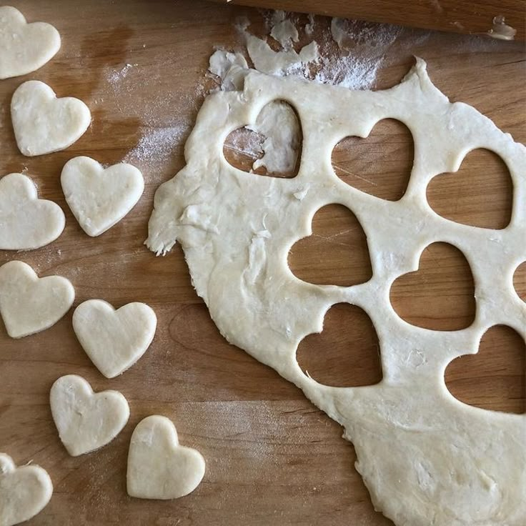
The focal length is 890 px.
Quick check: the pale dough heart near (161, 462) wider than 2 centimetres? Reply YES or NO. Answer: YES.
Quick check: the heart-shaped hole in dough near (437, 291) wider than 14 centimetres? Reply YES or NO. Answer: NO.
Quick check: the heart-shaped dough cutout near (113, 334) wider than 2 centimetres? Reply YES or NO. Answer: YES.
